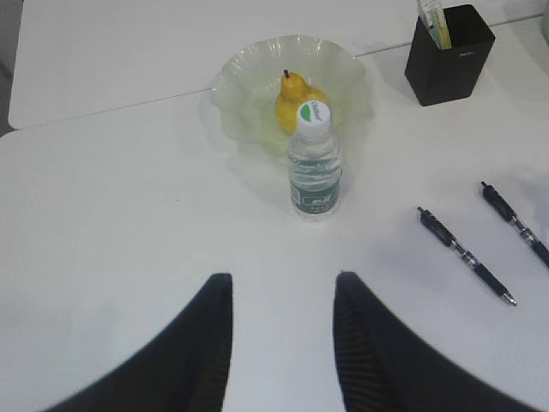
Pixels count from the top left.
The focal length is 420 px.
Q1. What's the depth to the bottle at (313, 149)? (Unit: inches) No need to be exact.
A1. 16 in.

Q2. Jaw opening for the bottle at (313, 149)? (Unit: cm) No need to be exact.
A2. 5 cm.

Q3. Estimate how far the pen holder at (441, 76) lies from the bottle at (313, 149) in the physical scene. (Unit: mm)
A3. 260 mm.

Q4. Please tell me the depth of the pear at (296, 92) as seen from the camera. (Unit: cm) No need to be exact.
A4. 54 cm.

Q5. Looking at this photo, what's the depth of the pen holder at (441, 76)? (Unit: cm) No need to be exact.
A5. 56 cm.

